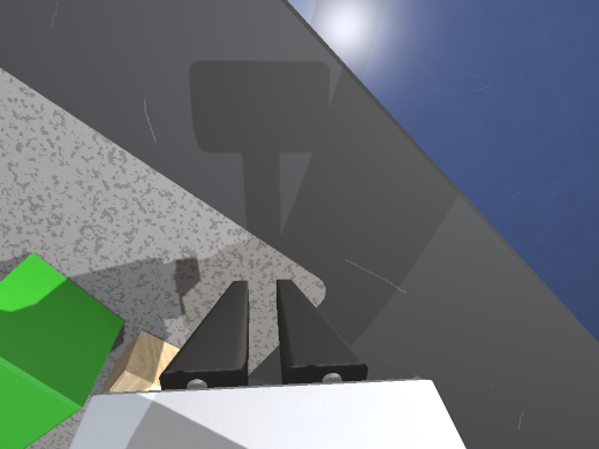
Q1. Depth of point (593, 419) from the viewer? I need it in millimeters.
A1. 279 mm

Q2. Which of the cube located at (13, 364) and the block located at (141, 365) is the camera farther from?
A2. the block

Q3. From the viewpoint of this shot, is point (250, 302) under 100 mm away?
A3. no

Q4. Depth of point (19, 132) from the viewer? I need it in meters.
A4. 0.153 m

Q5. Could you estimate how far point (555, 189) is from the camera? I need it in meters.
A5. 0.897 m

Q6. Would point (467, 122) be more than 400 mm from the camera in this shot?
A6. yes

